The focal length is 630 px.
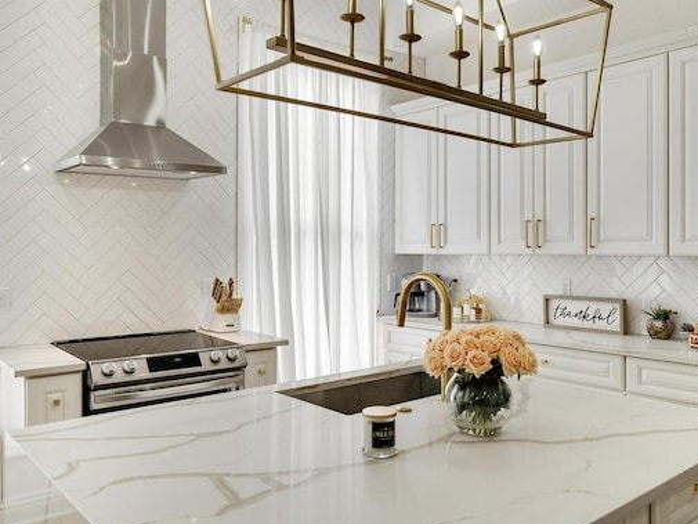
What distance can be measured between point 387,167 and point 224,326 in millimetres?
1878

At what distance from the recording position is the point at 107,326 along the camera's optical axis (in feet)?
11.5

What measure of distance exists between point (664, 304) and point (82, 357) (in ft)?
10.2

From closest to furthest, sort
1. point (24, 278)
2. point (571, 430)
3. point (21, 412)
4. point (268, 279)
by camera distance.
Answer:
point (571, 430), point (21, 412), point (24, 278), point (268, 279)

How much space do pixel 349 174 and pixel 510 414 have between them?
3.04 meters

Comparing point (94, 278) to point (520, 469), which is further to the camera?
point (94, 278)

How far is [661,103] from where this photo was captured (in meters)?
3.26

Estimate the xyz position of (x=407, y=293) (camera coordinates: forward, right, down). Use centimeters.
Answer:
(217, 20, 11)

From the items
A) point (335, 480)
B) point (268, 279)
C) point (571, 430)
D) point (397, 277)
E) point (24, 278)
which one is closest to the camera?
point (335, 480)

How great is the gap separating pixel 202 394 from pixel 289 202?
1518mm

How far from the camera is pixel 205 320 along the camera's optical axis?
381 centimetres

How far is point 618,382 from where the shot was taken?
10.7 feet

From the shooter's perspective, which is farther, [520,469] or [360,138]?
[360,138]

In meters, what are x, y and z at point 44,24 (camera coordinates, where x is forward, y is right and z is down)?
(3.27, -1.57, -1.23)

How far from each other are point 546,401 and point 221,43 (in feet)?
9.55

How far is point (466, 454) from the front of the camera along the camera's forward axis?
1.55 metres

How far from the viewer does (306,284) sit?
428 centimetres

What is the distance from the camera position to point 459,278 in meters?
4.77

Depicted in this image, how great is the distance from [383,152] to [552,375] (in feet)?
7.02

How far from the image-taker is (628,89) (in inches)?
134

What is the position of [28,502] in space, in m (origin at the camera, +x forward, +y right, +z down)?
(1.52, -0.76, 0.57)

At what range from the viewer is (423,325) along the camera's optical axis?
13.8 ft

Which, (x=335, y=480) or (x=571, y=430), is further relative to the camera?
(x=571, y=430)
